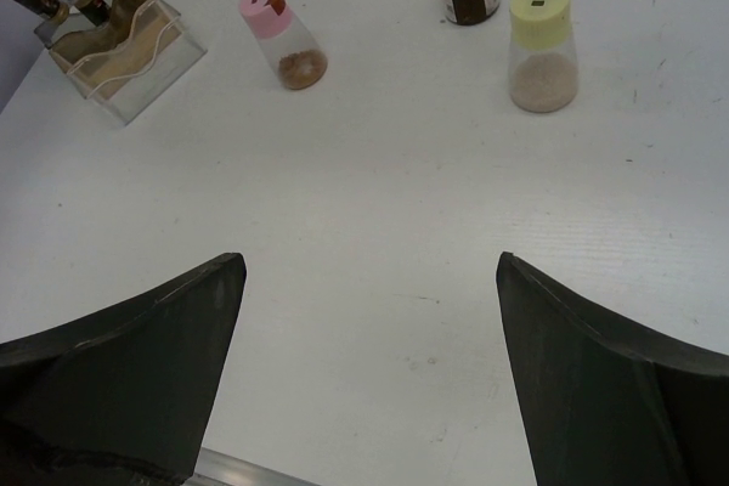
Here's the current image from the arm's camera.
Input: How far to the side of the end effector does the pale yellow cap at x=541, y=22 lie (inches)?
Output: right 4.8 in
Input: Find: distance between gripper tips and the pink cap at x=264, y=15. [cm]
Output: 41.3 cm
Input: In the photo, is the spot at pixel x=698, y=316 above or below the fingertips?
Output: below
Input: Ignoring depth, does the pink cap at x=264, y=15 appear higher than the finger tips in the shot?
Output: yes
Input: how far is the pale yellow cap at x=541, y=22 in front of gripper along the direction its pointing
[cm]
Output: 26.2 cm
